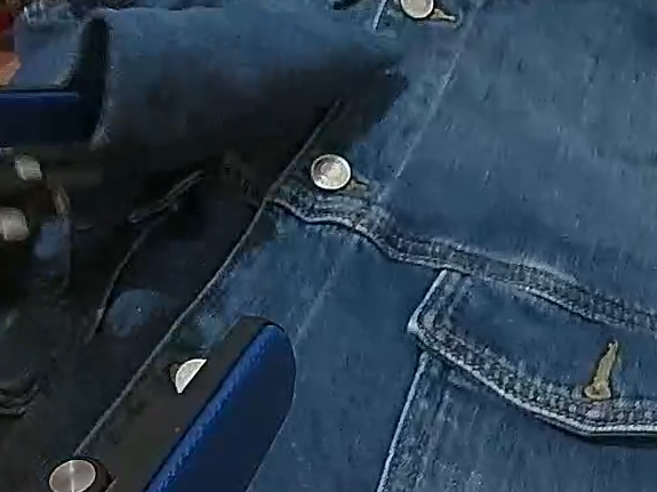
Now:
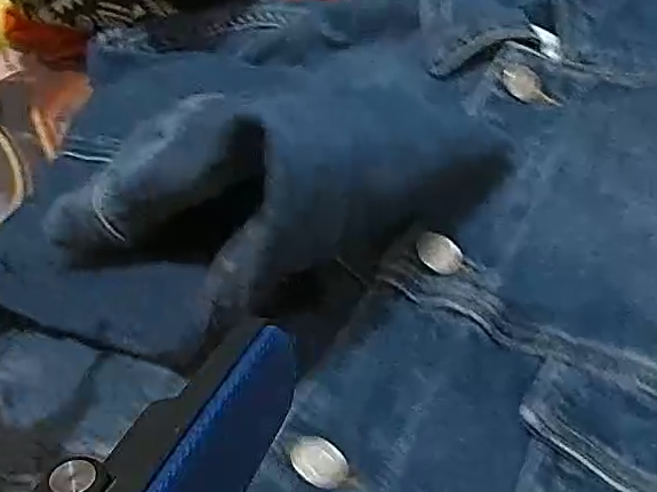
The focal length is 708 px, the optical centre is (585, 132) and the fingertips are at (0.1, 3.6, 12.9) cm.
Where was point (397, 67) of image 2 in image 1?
[296, 1]
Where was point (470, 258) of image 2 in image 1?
[361, 174]
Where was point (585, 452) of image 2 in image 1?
[474, 362]
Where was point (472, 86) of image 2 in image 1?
[368, 10]
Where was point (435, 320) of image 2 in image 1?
[323, 236]
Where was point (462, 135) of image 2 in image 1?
[351, 54]
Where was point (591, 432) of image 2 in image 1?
[482, 341]
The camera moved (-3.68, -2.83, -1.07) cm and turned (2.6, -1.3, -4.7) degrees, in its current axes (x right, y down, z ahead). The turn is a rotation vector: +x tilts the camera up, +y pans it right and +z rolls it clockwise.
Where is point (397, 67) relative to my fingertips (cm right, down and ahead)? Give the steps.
In image 1: (296, 1)
Lens distortion: too large to triangulate
Estimated depth ≈ 34.9 cm
Right of the camera ≈ -9.5 cm
Down from the camera ≈ -3.3 cm
Offset = (right, down, depth) − fingertips = (-9.5, -3.3, 34.9) − (0.1, 3.6, 12.9) = (-9.6, -6.9, 22.0) cm
Is that point where the fingertips would close? no
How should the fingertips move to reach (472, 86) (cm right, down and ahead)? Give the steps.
In image 1: (368, 10)
Lens distortion: too large to triangulate
Estimated depth ≈ 33.8 cm
Right of the camera = (x − centre x) × depth / focal length = (472 − 585) × 33.8 / 708 = -5.4 cm
Down from the camera = (y − centre y) × depth / focal length = (86 − 132) × 33.8 / 708 = -2.2 cm
Offset = (right, down, depth) − fingertips = (-5.4, -2.2, 33.8) − (0.1, 3.6, 12.9) = (-5.5, -5.8, 20.9) cm
Is that point where the fingertips would close? no
